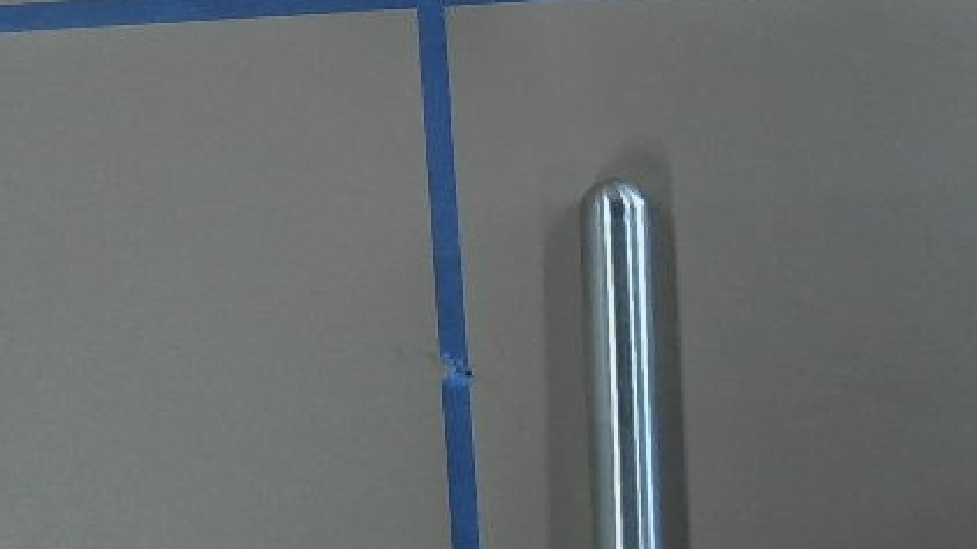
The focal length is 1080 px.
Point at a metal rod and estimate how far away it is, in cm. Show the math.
Location: (616, 214)
Endpoints: (591, 436), (656, 434)
Apparent size = √((656 − 591)² + (436 − 434)²) = 65 px
True size ≈ 2.2 cm
Depth = focal length × true size / apparent size = 1080 × 2.2 / 65 = 36.6 cm
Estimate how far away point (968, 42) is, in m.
0.39
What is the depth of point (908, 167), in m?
0.39
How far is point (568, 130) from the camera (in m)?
0.39
